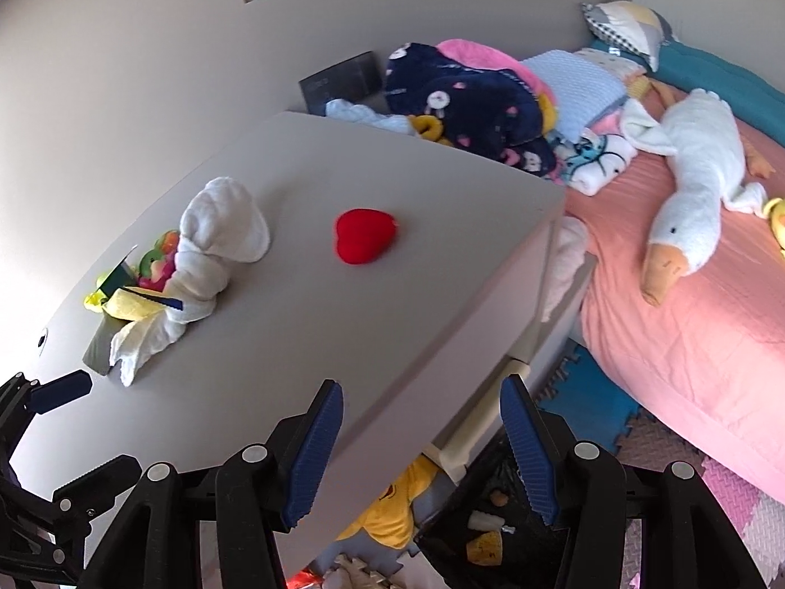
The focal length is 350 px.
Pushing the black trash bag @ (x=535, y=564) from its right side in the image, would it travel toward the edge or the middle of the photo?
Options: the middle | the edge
the middle
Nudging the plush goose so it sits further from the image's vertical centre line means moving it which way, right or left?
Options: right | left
right
